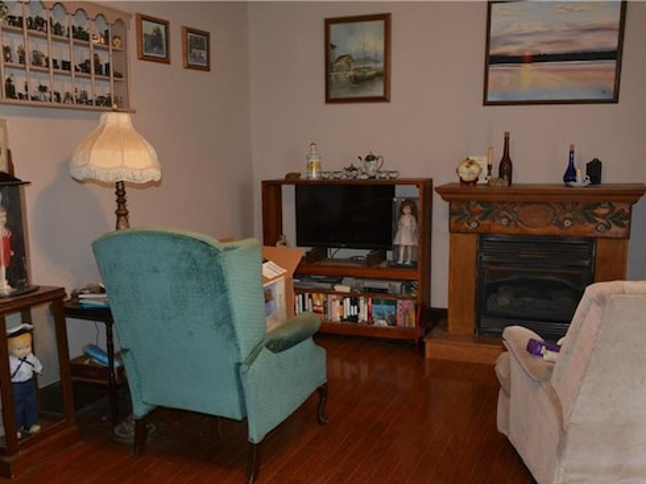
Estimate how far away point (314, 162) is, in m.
5.254
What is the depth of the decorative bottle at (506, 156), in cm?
478.3
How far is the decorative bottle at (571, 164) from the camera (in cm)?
456.2
